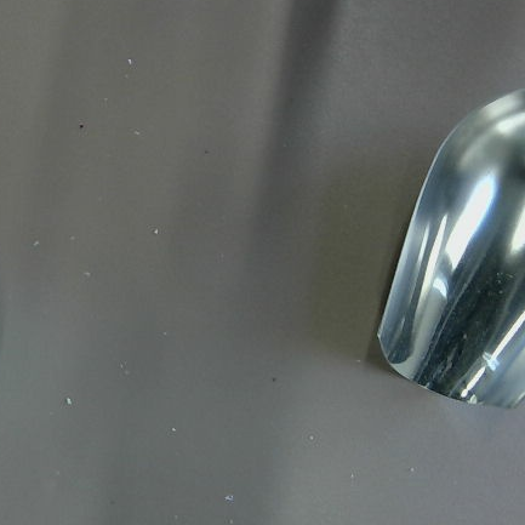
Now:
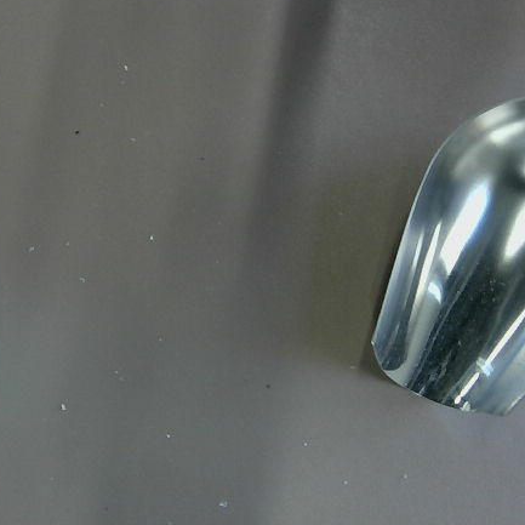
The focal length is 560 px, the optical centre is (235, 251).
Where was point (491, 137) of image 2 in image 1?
[498, 127]
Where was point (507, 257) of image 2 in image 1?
[514, 249]
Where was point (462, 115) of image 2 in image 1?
[469, 106]
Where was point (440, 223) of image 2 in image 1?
[446, 215]
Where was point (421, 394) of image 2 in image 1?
[427, 387]
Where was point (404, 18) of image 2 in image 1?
[409, 9]
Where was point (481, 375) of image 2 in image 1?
[488, 369]
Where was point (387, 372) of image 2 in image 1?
[393, 365]
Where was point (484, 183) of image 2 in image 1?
[491, 174]
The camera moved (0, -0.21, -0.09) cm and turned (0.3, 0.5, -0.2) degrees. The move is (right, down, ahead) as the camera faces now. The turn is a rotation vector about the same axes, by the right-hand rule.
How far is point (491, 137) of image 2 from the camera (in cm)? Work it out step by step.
Match in image 1: (498, 127)
Lens distortion: small
Corrected for the turn = (498, 127) rotated by (-0.3, -0.5, 0.2) degrees = (492, 131)
Disparity in y = 131 - 137 = -6 px, too small to triangulate
Depth: about 24.7 cm
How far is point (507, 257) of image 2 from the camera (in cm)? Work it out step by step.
Match in image 1: (514, 249)
Lens distortion: small
Corrected for the turn = (514, 249) rotated by (-0.3, -0.5, 0.2) degrees = (508, 253)
Disparity in y = 253 - 257 = -4 px, too small to triangulate
Depth: about 25.6 cm
